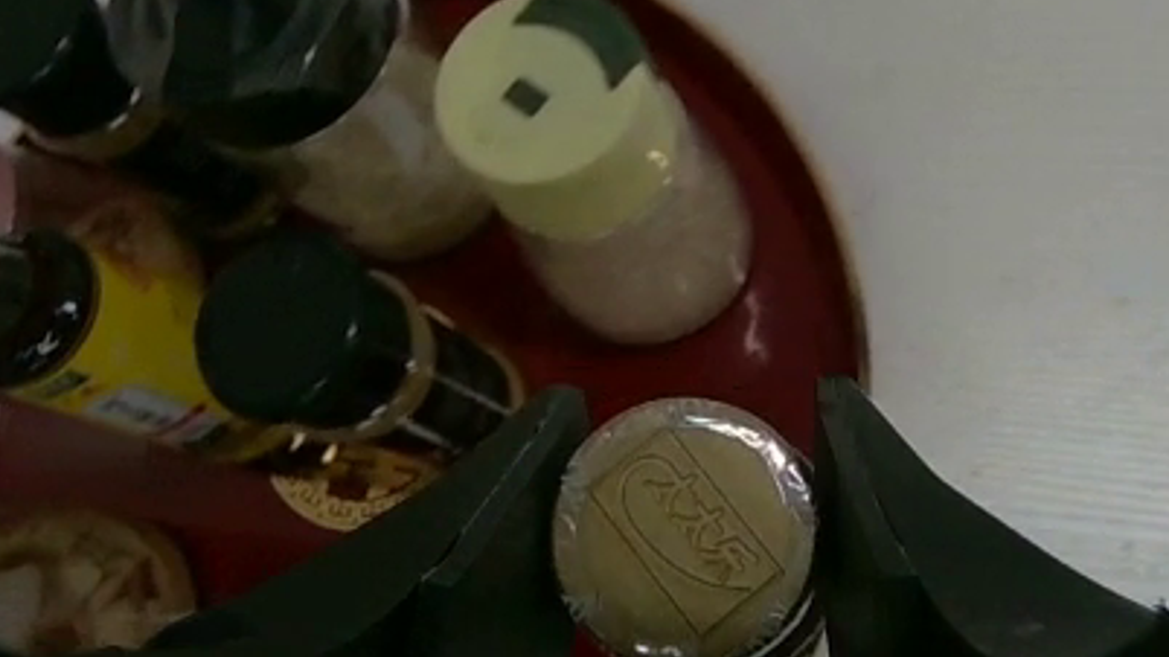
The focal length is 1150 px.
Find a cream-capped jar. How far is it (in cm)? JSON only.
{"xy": [553, 91], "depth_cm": 24.1}
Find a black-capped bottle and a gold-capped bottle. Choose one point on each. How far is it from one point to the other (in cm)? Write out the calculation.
Black-capped bottle: at (295, 335), depth ≈ 23.4 cm
Gold-capped bottle: at (684, 533), depth ≈ 11.5 cm
Gap across the image ≈ 8.6 cm
Depth gap = 23.4 - 11.5 = 11.9 cm
Straight-line distance = √(gap across the image² + depth gap²) = √(8.6² + 11.9²) = 14.7 cm
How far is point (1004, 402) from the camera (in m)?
0.32
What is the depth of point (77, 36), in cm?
27.4
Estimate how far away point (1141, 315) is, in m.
0.32
